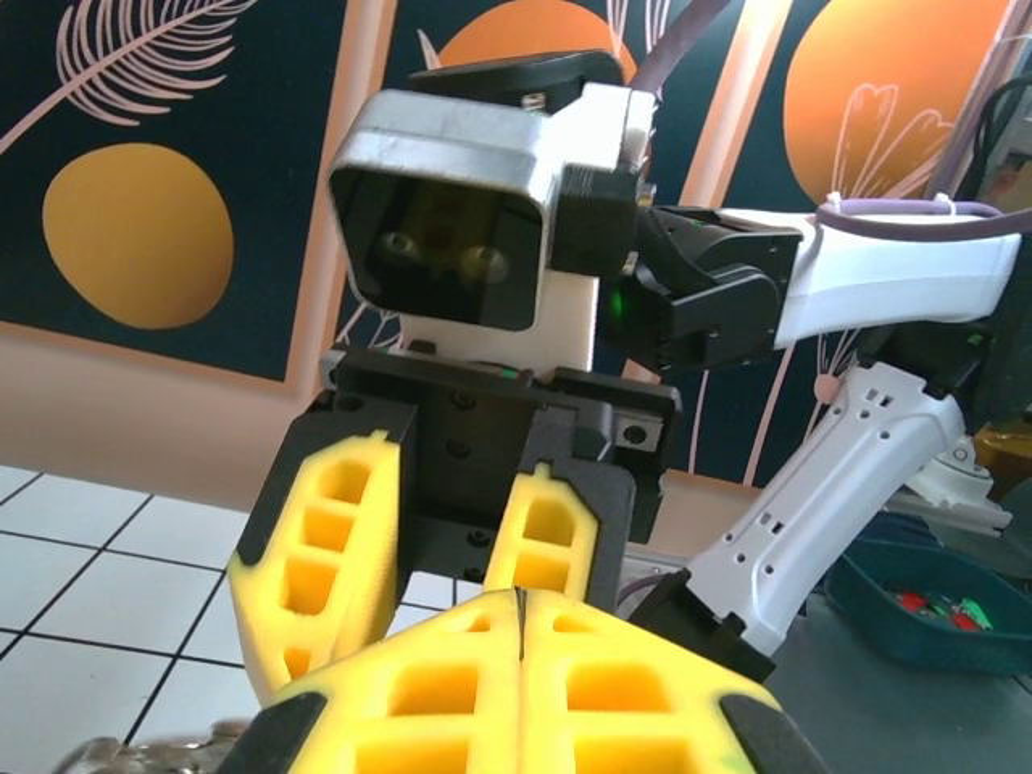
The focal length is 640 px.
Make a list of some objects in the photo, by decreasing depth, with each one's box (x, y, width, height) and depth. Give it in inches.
small red object: [897, 592, 32, 21]; 31.4 in
teal plastic bin: [826, 540, 206, 136]; 28.1 in

